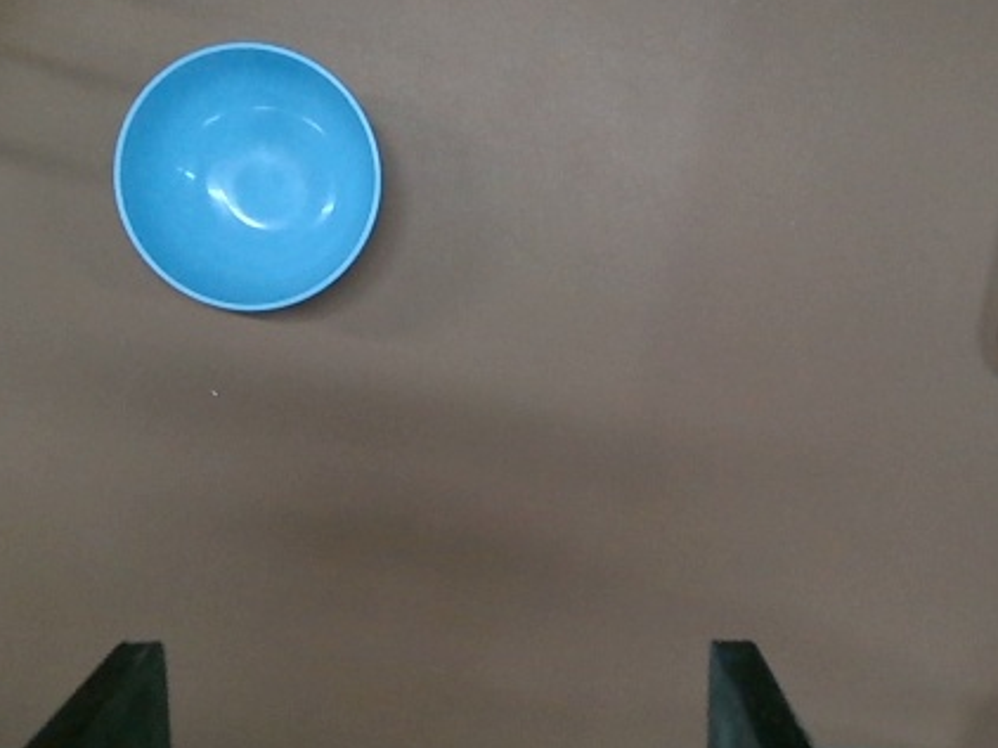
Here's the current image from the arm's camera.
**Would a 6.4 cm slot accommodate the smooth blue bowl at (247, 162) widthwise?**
No

